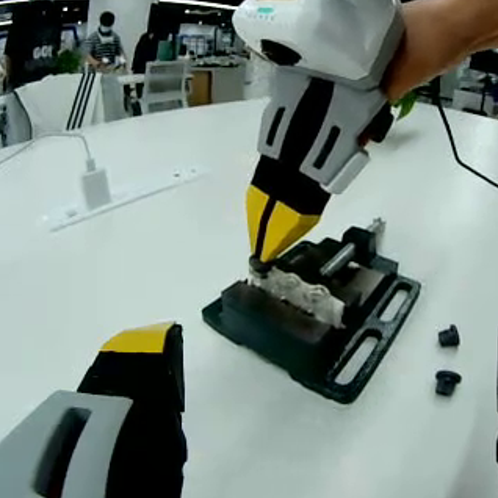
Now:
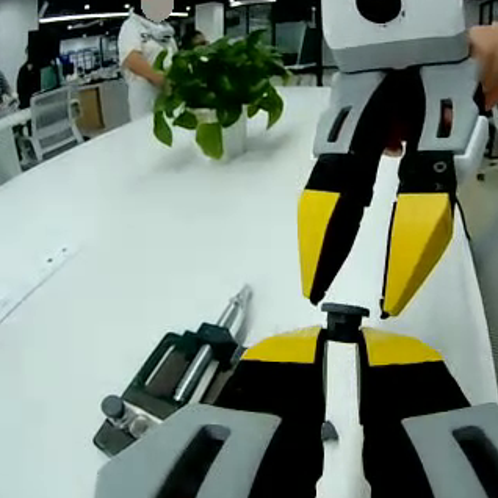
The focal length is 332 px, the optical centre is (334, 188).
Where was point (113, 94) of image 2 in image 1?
[226, 79]
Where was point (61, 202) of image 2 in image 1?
[188, 140]
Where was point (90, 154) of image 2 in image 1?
[221, 110]
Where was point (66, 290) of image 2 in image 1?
[193, 198]
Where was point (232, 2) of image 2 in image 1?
hidden
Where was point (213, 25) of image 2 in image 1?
hidden
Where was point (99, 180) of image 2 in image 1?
[227, 132]
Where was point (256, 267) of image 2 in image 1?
[386, 214]
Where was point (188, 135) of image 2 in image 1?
hidden
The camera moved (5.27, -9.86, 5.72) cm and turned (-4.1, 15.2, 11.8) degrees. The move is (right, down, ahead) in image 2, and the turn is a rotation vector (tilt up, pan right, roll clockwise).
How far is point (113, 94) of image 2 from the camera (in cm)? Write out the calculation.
Match in image 1: (226, 79)
Lens distortion: too large to triangulate
Estimated depth ≈ 407.0 cm
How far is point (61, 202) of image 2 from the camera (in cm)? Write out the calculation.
Match in image 1: (188, 140)
Lens distortion: too large to triangulate
Estimated depth ≈ 53.6 cm
